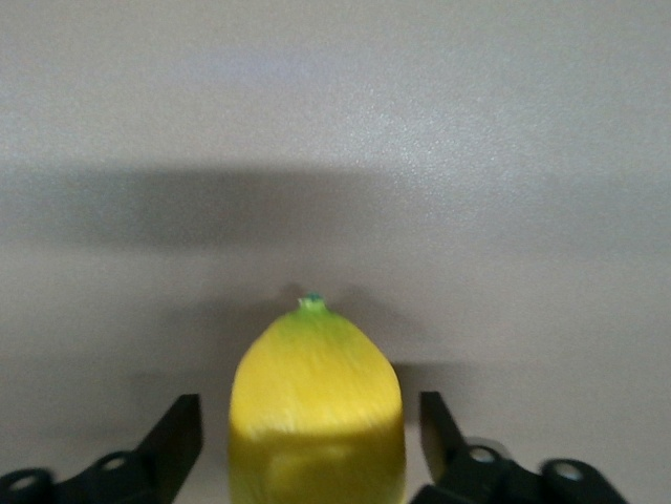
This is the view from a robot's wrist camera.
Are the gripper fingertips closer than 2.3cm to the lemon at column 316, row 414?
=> Nope.
